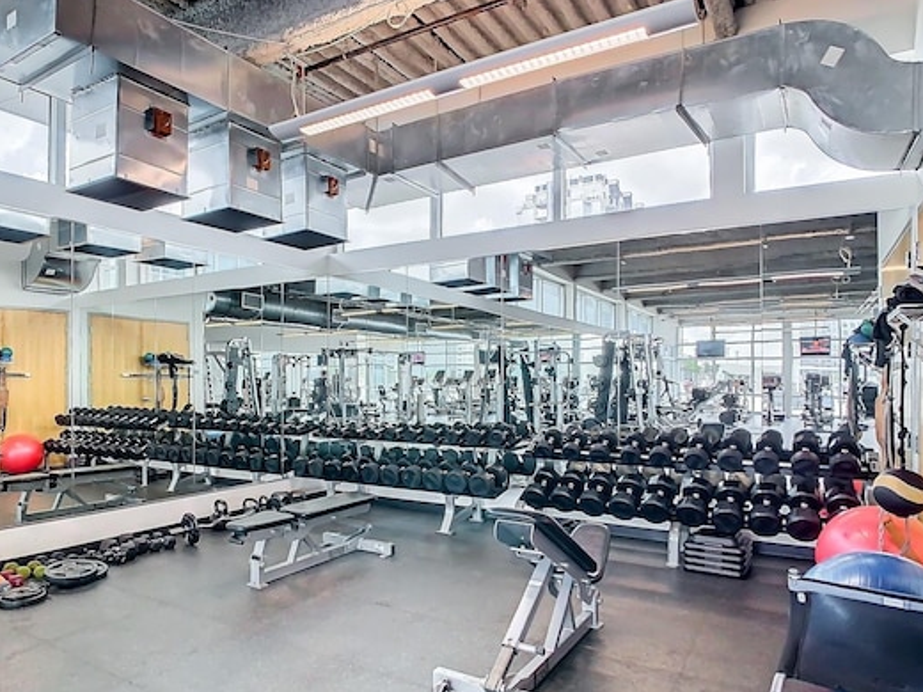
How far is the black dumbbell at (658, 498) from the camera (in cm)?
436.3
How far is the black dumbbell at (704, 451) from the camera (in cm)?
462.5
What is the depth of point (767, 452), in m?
4.45
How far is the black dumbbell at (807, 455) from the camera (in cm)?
431.8
